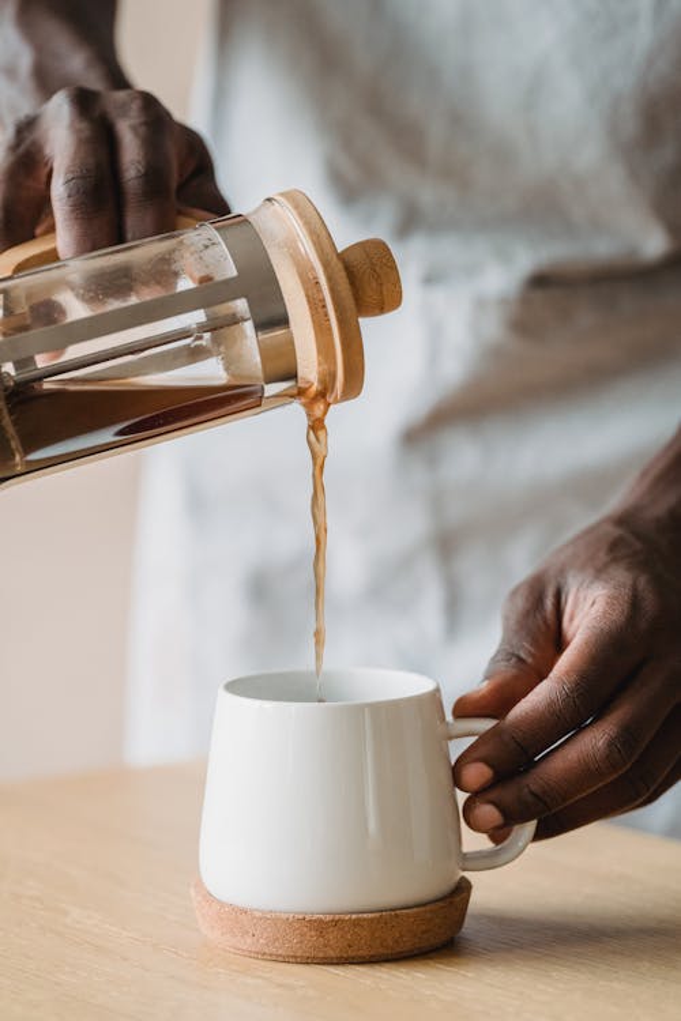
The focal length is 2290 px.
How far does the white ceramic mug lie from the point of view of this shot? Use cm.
82.2
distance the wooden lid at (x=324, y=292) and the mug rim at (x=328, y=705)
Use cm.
14.8
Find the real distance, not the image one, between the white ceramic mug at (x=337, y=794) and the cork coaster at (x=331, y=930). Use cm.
4.9
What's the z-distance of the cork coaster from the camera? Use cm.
82.4
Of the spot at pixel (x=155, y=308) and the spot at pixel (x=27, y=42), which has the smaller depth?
spot at pixel (x=155, y=308)
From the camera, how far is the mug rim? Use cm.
82.3
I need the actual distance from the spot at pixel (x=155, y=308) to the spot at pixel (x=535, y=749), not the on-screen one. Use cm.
22.0
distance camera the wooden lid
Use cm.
80.3
